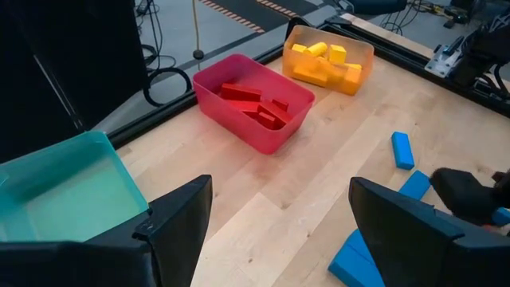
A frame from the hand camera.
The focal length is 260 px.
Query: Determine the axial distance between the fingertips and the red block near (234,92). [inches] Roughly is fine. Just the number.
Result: 16
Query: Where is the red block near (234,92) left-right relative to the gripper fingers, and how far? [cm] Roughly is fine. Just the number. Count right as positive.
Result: -5
